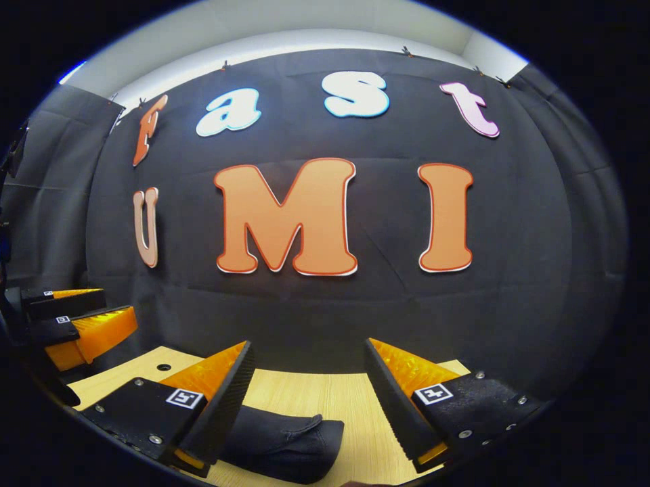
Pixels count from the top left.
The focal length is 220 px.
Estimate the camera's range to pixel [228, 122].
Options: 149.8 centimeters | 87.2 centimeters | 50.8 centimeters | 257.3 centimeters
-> 50.8 centimeters
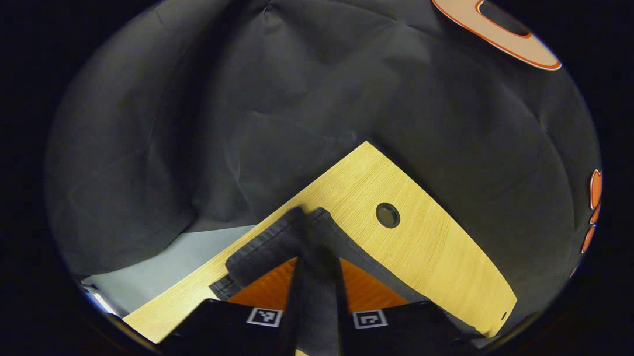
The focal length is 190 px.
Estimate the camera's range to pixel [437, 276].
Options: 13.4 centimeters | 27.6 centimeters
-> 27.6 centimeters
